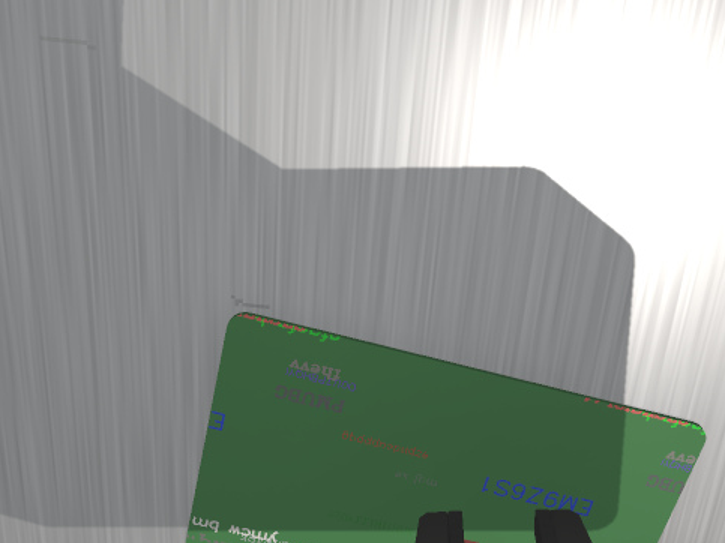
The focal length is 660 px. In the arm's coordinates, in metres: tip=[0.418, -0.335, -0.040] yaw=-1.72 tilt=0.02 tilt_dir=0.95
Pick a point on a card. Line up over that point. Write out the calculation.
Card: pixel (410, 444)
Going straight down, the gripper lands at: (494, 481)
Error right in the picture ≈ -0.014 m
Error up in the picture ≈ 0.008 m
Picture right, in the arm's axes = (cos(yaw), sin(yaw)) = (cos(-1.72), sin(-1.72)) = (-0.149, -0.989)
Picture up, in the arm's axes = (-sin(yaw), cos(yaw)) = (0.989, -0.149)
Move = error right * picture right + error up * picture up = -0.014 * (-0.149, -0.989) + 0.008 * (0.989, -0.149) = (0.010, 0.013) m
Goal = tip + move = (0.418, -0.335) + (0.010, 0.013) = (0.428, -0.322) m
Distance to move = sqrt(0.010^2 + 0.013^2) = 0.016 m
Lined up already (within 0.02 m)? 0.016 < 0.02, so yes
